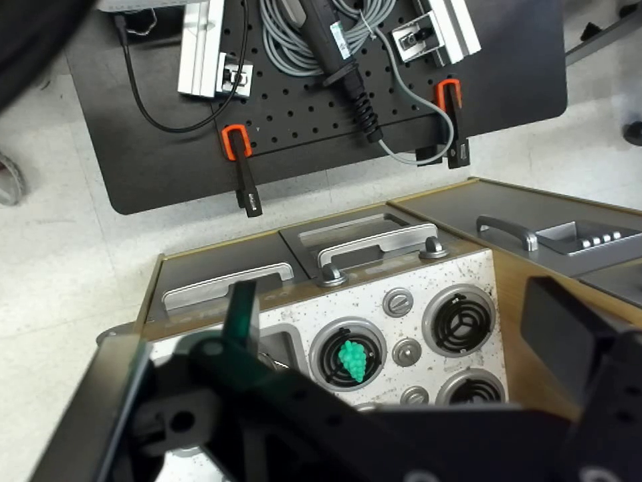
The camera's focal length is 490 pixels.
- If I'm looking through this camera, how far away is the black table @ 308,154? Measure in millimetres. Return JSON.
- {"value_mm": 776}
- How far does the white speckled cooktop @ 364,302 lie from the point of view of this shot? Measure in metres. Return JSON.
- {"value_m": 0.827}
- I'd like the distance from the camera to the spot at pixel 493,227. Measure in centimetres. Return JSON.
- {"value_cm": 92.4}
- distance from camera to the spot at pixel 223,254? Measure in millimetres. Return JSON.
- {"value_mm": 1175}
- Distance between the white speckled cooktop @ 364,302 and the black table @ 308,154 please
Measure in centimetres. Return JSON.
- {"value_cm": 26.2}
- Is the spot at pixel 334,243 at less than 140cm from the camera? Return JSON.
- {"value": true}
